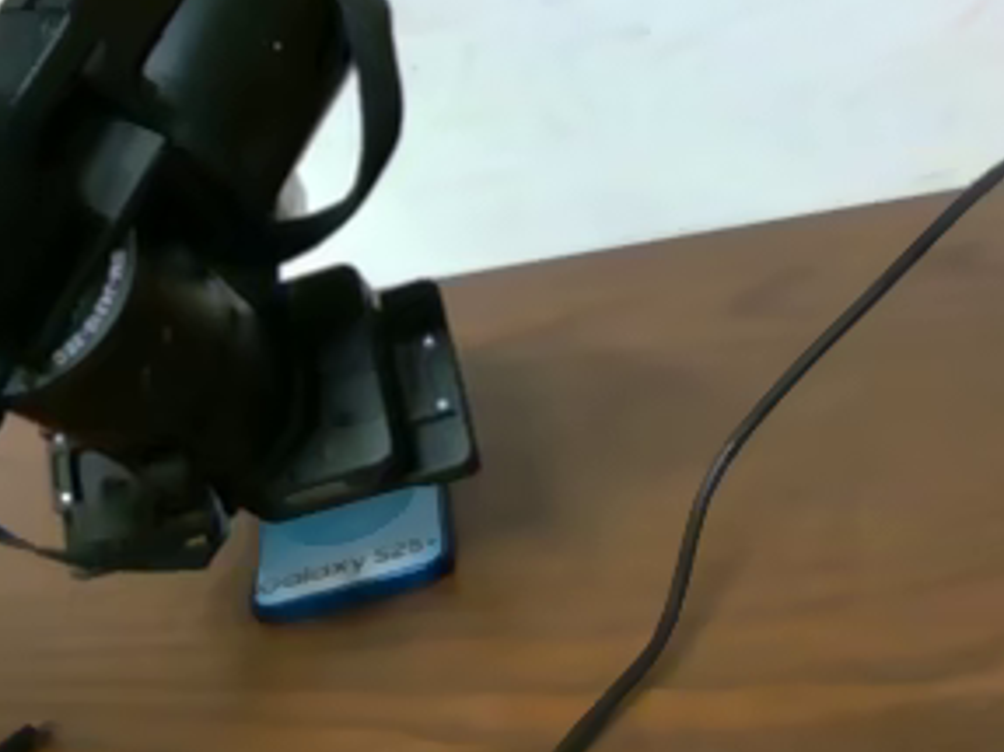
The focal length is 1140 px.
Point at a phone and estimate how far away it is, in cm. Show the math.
Position in the image: (362, 550)
Endpoints: (256, 578), (450, 531)
Apparent span = √((450 − 256)² + (578 − 531)²) = 200 px
Physical span ≈ 7.2 cm
Distance = focal length × physical span / apparent span = 1140 × 7.2 / 200 = 41.0 cm
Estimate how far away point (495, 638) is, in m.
0.36
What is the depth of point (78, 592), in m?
0.45
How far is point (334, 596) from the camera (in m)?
0.40
